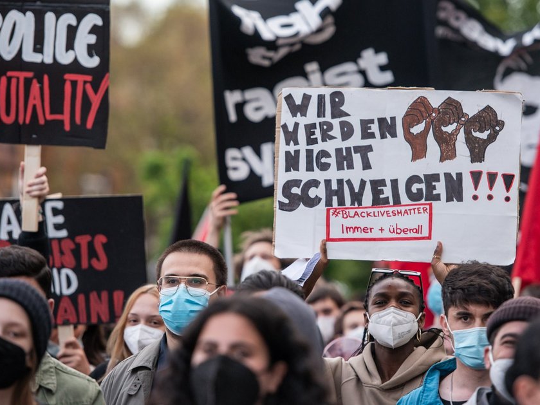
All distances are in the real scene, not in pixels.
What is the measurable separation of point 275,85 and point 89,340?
2266mm

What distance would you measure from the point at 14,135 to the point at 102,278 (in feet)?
4.64

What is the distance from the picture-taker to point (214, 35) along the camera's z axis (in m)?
14.2

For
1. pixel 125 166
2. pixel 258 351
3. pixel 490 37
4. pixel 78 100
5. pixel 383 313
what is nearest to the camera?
pixel 258 351

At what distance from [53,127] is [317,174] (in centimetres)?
229

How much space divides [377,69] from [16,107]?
10.6ft

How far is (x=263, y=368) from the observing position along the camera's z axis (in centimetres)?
642

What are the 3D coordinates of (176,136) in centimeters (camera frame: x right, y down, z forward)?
(-350, -246, 7381)

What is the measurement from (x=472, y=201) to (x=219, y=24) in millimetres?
4274

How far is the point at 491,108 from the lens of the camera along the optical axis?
1053 cm

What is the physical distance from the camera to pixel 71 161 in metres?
77.2

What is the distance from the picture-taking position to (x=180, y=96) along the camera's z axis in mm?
77808

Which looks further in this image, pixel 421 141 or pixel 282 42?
pixel 282 42

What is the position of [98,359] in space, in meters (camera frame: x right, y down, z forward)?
(-1.20, 1.10, 13.75)

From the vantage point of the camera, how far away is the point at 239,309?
6.54m

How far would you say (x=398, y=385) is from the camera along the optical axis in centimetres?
982

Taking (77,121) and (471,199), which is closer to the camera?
(471,199)

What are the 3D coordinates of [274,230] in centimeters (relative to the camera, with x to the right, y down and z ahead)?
(2, 15, 1040)

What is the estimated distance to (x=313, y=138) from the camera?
35.4ft

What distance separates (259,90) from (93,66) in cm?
206

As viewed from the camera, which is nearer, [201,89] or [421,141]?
[421,141]

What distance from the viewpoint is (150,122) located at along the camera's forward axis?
246 ft

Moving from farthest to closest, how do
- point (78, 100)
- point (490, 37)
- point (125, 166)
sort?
point (125, 166) > point (490, 37) > point (78, 100)
